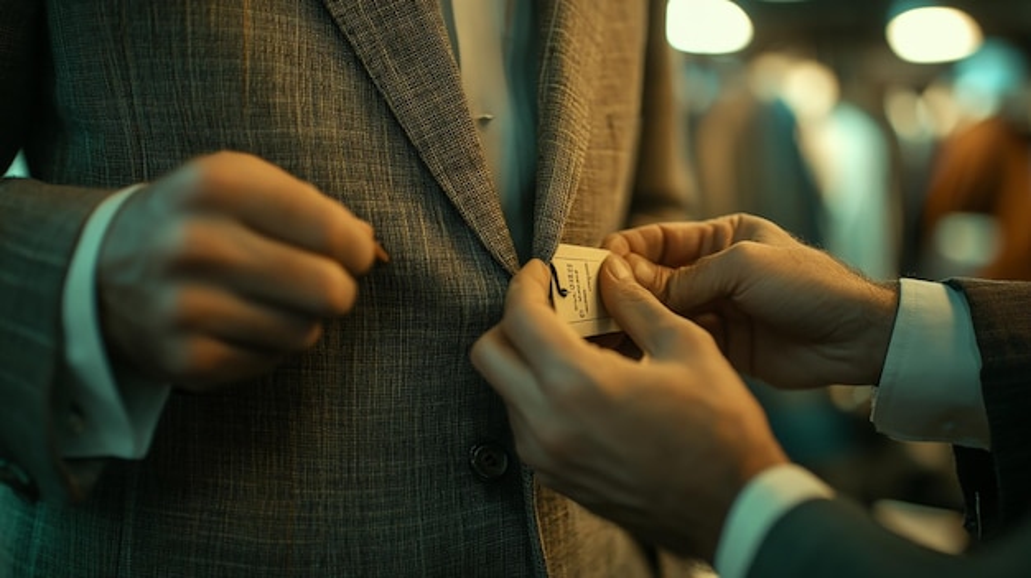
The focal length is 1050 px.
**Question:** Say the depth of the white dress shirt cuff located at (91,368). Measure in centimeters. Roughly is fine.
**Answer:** 47 cm

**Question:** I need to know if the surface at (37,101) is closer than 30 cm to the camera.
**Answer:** no

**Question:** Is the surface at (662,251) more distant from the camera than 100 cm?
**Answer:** no

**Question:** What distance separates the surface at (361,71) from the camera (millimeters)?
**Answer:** 541 mm

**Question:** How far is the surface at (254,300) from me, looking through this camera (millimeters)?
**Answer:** 460 mm

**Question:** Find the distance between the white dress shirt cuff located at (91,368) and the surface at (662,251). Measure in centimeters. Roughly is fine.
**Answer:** 36 cm

